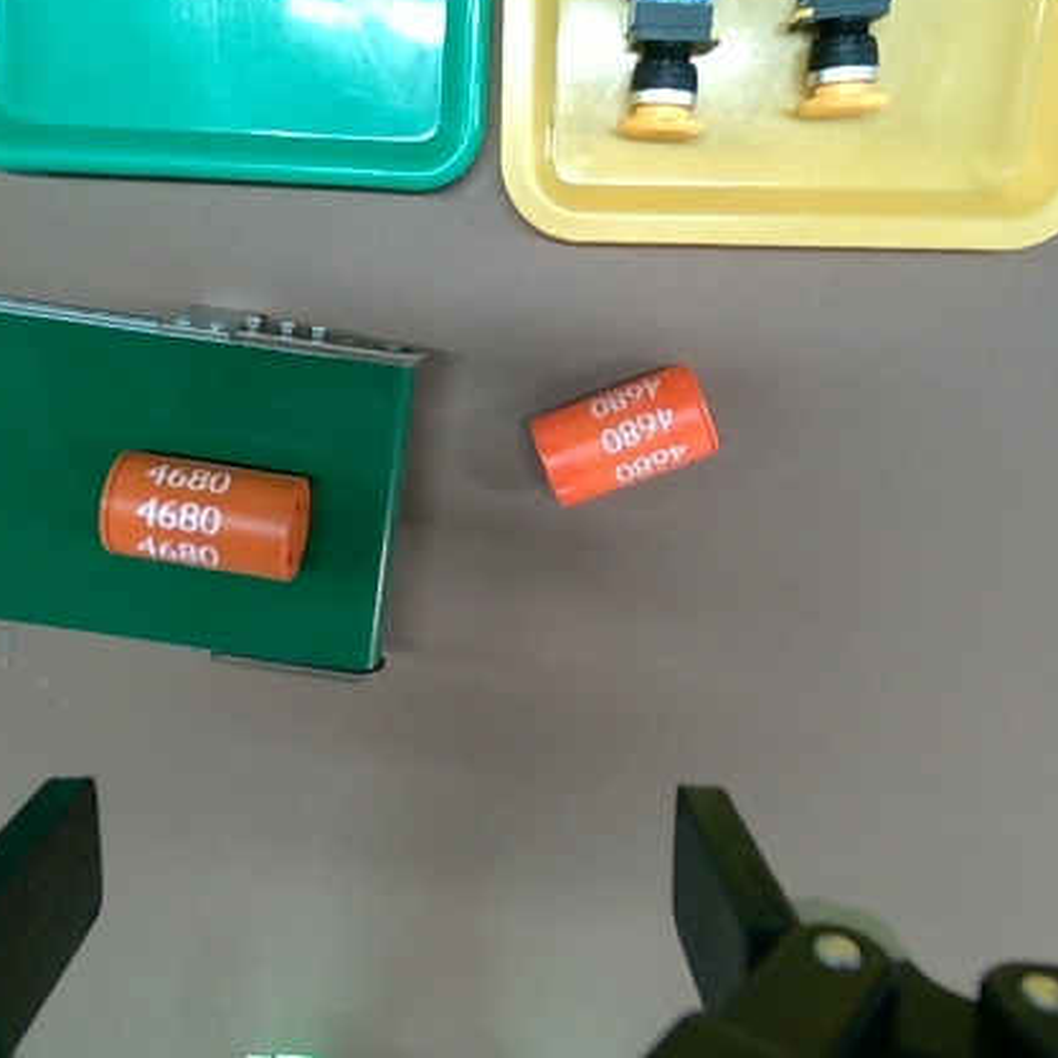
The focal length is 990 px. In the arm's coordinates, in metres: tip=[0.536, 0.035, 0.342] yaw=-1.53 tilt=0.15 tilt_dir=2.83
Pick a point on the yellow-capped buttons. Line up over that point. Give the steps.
Yellow-capped buttons: pixel (671, 34)
Going straight down, the gripper lands at: (467, 398)
Offset right in the image ≈ 0.089 m
Offset up in the image ≈ 0.166 m
Image right, in the arm's axes = (cos(yaw), sin(yaw)) = (cos(-1.53), sin(-1.53)) = (0.041, -0.999)
Image up, in the arm's axes = (-sin(yaw), cos(yaw)) = (0.999, 0.041)
Move = offset right × image right + offset up × image up = 0.089 × (0.041, -0.999) + 0.166 × (0.999, 0.041) = (0.169, -0.082) m
Target = tip + move = (0.536, 0.035) + (0.169, -0.082) = (0.705, -0.047) m
Distance to move = √(0.169² + (-0.082)²) = 0.188 m
Lined up before the move (within 0.02 m)? 0.188 ≥ 0.02, so no
